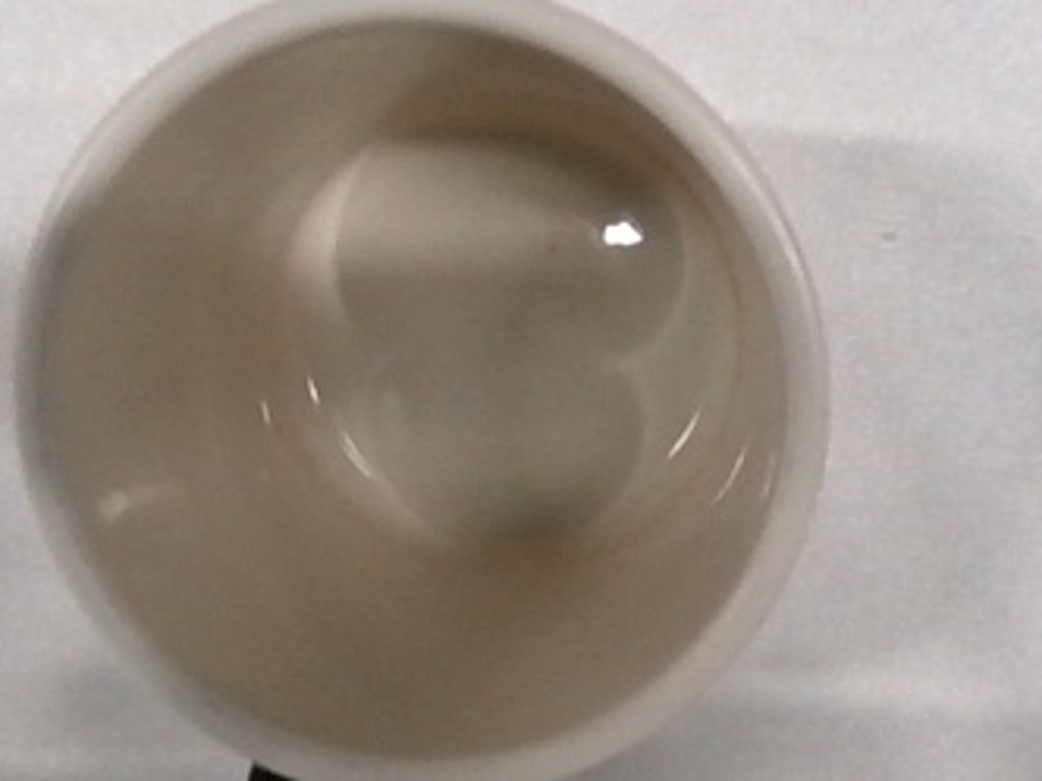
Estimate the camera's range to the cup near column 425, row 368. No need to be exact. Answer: 22 cm
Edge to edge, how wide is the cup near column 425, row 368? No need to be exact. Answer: 13 cm
